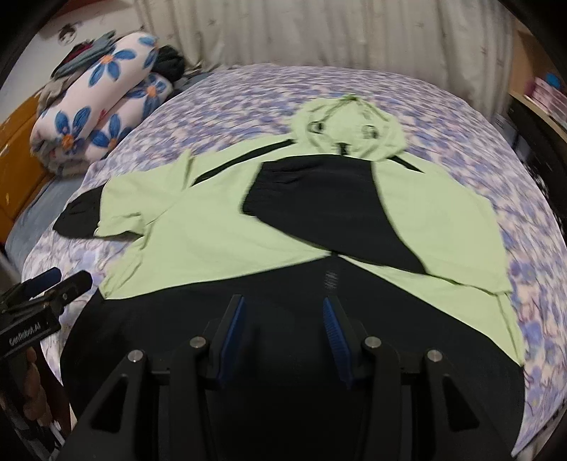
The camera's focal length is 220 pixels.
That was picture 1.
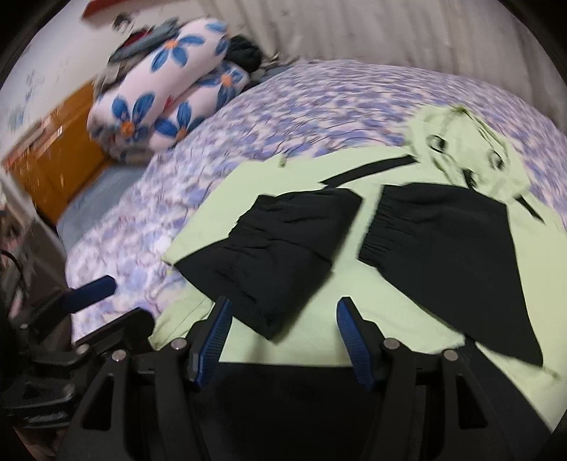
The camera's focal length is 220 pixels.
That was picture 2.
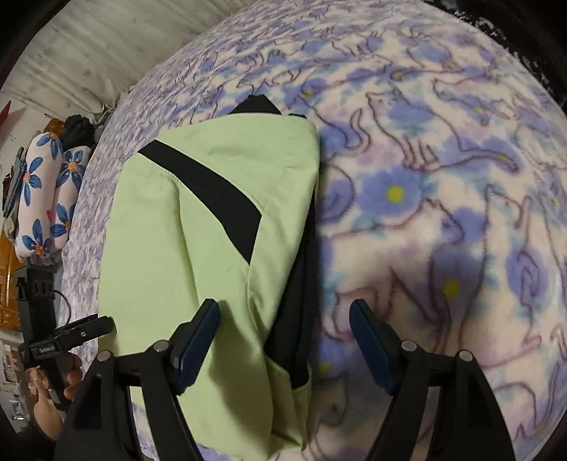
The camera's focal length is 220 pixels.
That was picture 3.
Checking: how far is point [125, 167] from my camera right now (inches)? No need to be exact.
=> 9 inches
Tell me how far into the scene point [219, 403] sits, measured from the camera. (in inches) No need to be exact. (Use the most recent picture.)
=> 4 inches
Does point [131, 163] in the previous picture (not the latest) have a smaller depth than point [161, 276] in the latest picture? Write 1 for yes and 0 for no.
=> 0
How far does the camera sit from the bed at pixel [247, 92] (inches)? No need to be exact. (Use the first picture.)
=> 24 inches
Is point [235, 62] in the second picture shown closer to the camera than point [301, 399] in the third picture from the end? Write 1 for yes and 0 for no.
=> 0
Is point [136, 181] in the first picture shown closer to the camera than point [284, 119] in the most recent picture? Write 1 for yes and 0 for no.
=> 0
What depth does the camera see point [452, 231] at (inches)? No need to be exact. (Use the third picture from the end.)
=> 10 inches
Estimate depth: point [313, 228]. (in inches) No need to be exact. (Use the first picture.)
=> 10 inches
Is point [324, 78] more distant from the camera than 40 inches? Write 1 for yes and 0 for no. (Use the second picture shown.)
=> 0
